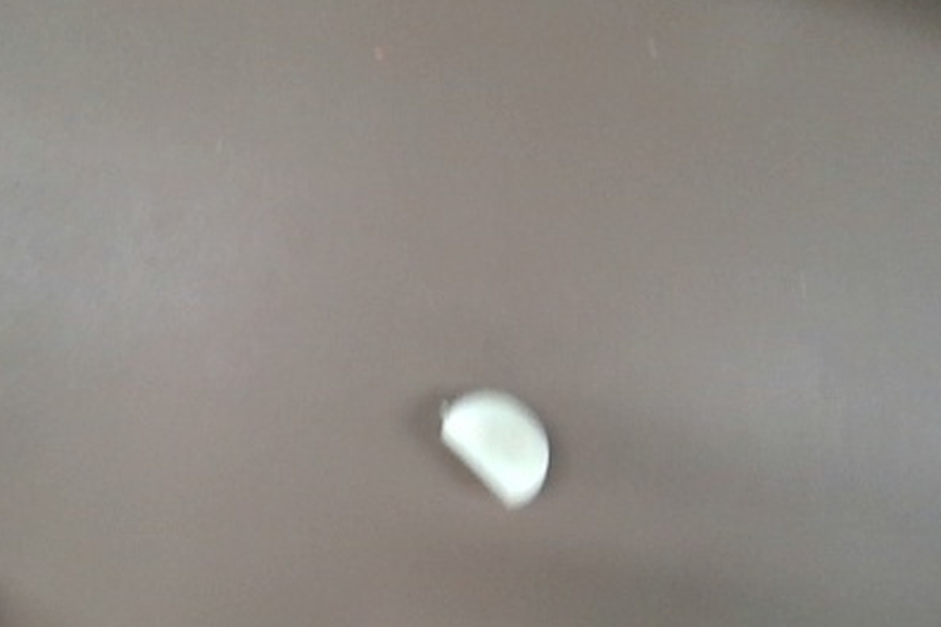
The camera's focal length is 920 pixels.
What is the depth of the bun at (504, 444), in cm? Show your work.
Physical size ≈ 6.7 cm
Edge pixels: (457, 398), (543, 483)
Size in the image = √((543 - 457)² + (483 - 398)²) = 121 px
Depth = focal length · physical size / size in the image = 920 · 6.7 / 121 = 50.9 cm
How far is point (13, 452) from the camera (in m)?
0.534
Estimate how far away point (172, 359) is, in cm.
53.1
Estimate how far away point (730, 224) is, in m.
0.528
